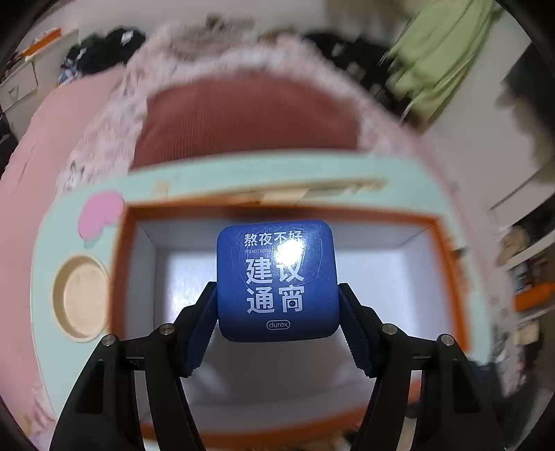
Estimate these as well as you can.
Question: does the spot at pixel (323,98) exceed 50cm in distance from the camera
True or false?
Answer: false

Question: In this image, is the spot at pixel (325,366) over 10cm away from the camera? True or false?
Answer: true

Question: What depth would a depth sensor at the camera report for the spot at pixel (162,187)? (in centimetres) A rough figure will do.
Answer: 18

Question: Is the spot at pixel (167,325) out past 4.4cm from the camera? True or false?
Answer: true

